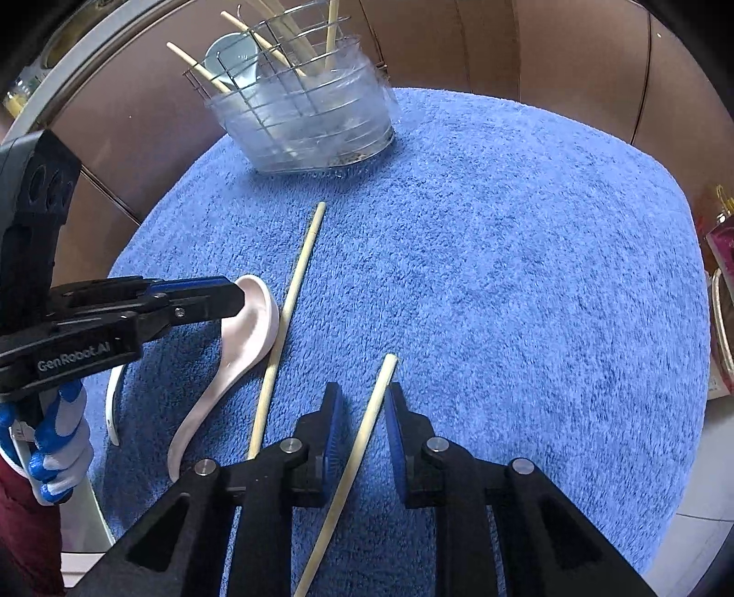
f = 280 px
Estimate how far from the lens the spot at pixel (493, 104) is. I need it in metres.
About 0.195 metres.

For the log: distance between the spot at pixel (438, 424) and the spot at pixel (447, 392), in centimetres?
Around 1.5 centimetres, point to point.

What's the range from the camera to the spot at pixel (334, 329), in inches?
Depth: 5.8 inches.

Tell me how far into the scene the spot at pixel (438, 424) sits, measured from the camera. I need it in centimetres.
Roughly 11.4 centimetres.

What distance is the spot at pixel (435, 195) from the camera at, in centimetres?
16.5 centimetres, roughly.

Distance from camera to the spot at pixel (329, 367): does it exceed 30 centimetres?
No

